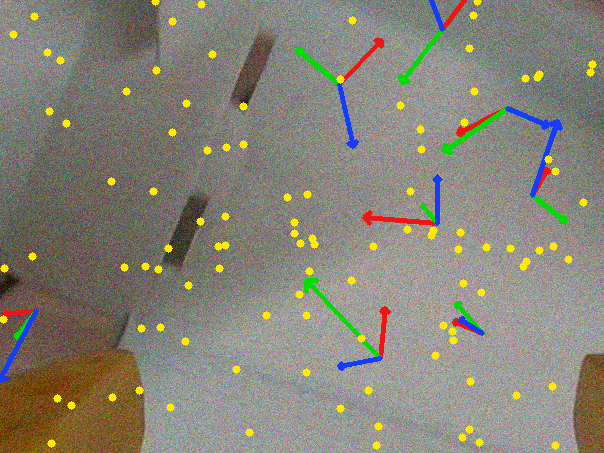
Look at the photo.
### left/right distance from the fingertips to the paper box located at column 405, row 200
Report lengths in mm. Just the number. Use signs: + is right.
14

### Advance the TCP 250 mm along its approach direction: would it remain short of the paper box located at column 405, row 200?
No.

